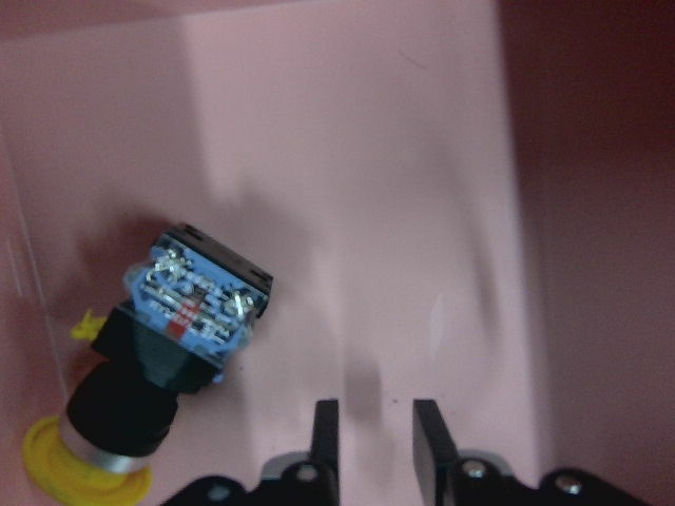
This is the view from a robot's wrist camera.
<question>depth check: the bin wall near (22, 212) vs the button near (173, 336), which is farther</question>
<answer>the bin wall</answer>
<question>So how far away from us is the spot at (90, 414) in this picture?</question>
<answer>13.4cm</answer>
<question>Distance of the spot at (403, 238) from camera < 10cm? (yes/no)</question>
<answer>no</answer>
<question>Is it the case that the spot at (604, 286) is closer to the camera than the spot at (140, 22)? (yes/no)</question>
<answer>no</answer>
<question>The spot at (413, 274) — depth?</question>
<answer>16.3cm</answer>
<question>How far off is the spot at (15, 42) from whoever took this picture?</question>
<answer>14.3cm</answer>
<question>Estimate how far from the lens the spot at (386, 158) is.</question>
<answer>15.6cm</answer>
